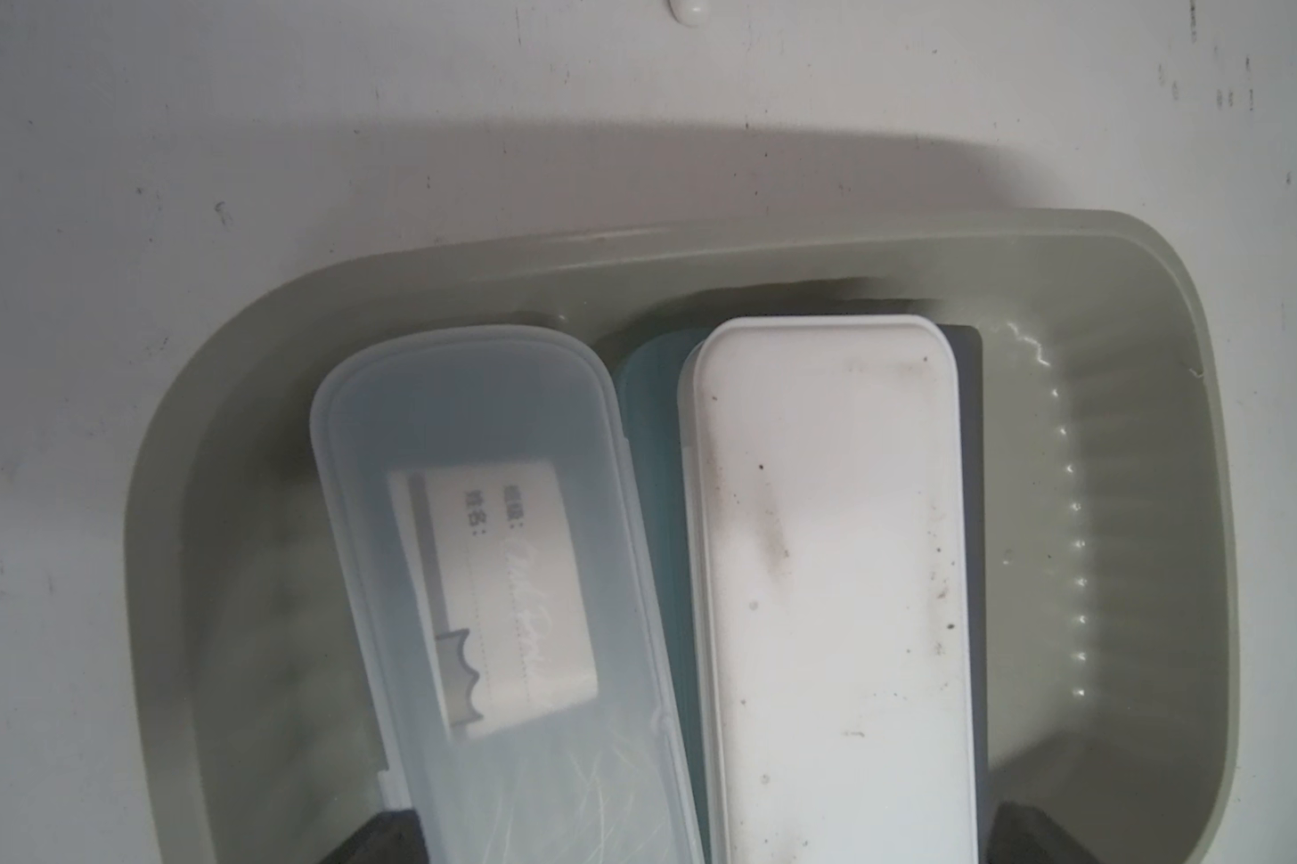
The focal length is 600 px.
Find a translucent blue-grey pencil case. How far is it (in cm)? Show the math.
Position in the image: (502, 560)
Endpoints: (372, 697), (662, 638)
Size in pixels = sqrt((662 - 372)^2 + (697 - 638)^2) = 296 px
Physical size ≈ 8.0 cm
Depth = focal length * physical size / size in pixels = 600 * 8.0 / 296 = 16.2 cm
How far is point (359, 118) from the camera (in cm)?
19.0
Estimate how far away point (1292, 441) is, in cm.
39.1
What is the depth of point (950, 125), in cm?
28.0
